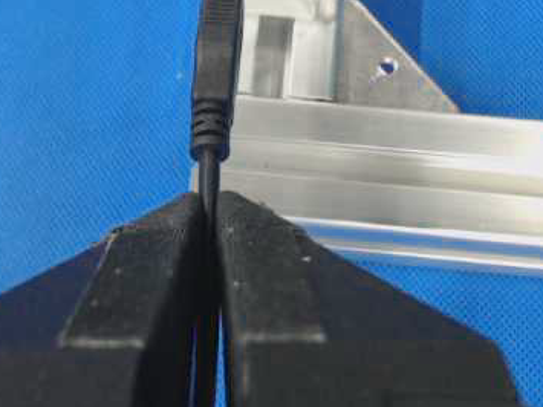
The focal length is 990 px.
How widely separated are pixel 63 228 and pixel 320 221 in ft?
0.22

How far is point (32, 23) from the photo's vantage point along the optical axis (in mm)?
265

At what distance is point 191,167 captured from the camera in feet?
0.82

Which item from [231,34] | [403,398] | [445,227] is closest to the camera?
[403,398]

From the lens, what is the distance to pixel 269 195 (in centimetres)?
22.0

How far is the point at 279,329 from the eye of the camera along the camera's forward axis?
86 millimetres

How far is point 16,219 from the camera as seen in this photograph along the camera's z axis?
0.25 meters

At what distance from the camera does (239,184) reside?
0.22 metres

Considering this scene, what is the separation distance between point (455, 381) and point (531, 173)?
154mm

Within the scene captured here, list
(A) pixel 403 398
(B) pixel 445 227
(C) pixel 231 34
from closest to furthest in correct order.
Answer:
(A) pixel 403 398 → (C) pixel 231 34 → (B) pixel 445 227

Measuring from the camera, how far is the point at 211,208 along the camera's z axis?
0.15 meters

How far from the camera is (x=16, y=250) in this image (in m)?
0.24

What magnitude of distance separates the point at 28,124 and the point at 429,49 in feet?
0.35

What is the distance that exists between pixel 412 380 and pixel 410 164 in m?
0.15

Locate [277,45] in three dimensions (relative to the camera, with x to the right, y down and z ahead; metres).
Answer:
(0.001, -0.037, 0.233)

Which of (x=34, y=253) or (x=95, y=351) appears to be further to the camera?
(x=34, y=253)

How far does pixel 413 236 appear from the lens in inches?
8.69

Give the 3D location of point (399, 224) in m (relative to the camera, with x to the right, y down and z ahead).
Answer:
(0.028, 0.004, 0.219)

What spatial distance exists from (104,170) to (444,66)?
92 millimetres

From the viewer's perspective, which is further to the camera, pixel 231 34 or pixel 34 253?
pixel 34 253

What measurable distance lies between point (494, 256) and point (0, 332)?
0.16m

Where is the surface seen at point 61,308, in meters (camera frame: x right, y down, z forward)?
(-0.019, 0.010, 0.092)
